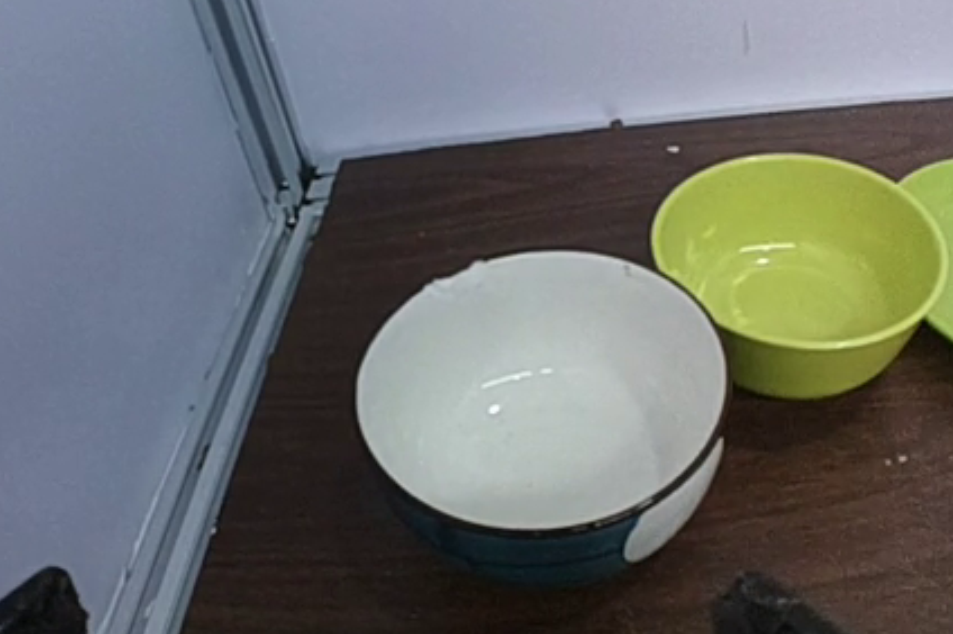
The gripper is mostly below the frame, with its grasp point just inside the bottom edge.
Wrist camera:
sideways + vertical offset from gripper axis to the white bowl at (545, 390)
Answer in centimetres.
right 5.1 centimetres, down 7.0 centimetres

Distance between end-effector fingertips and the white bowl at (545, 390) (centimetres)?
17.4 centimetres

